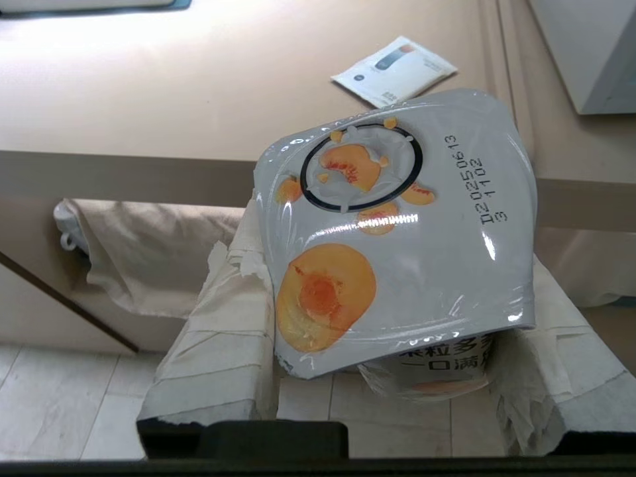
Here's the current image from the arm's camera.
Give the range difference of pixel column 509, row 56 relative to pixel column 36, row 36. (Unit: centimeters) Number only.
-16.4
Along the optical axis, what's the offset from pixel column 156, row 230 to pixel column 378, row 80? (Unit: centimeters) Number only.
-36.6
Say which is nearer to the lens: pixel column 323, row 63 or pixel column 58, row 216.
pixel column 323, row 63
